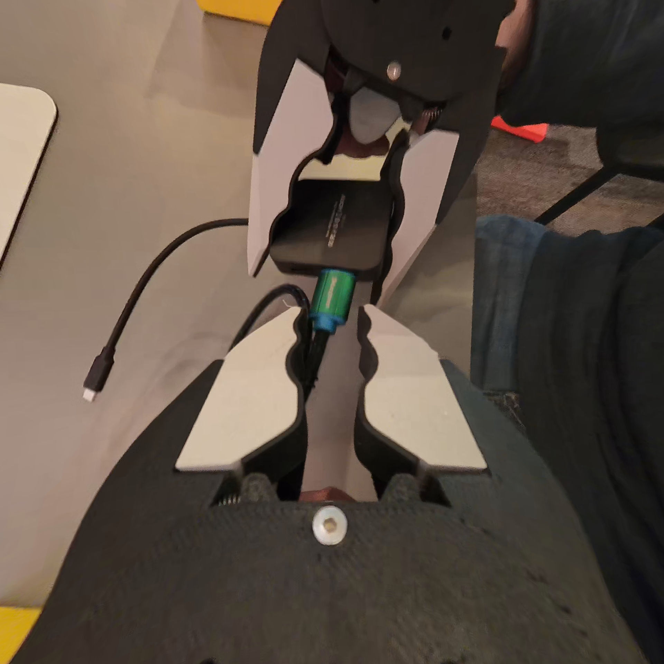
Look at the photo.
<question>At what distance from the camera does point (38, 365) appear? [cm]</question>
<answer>22.0 cm</answer>
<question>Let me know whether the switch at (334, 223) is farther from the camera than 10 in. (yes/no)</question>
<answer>No</answer>
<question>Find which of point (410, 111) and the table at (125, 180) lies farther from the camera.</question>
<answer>The table at (125, 180)</answer>
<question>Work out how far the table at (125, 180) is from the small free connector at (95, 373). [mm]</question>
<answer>192 mm</answer>
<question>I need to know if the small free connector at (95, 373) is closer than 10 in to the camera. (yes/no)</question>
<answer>Yes</answer>
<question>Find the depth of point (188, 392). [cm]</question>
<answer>8.1 cm</answer>
